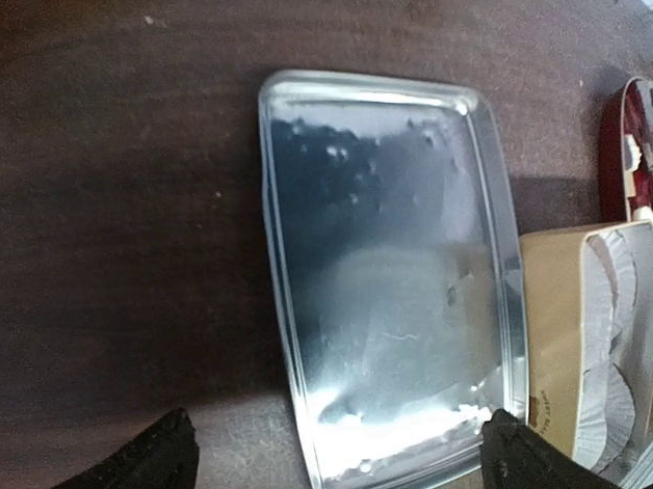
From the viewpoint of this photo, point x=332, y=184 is 14.3 centimeters away.
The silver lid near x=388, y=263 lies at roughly 14.9 centimeters from the camera.
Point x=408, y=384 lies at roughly 14.9 centimeters from the camera.
